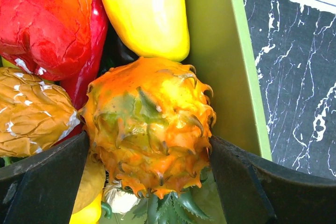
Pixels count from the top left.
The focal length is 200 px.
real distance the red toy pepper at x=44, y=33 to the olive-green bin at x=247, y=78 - 118 millimetres
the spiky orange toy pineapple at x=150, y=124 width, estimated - 84 millimetres
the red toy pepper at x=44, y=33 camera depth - 109 millimetres
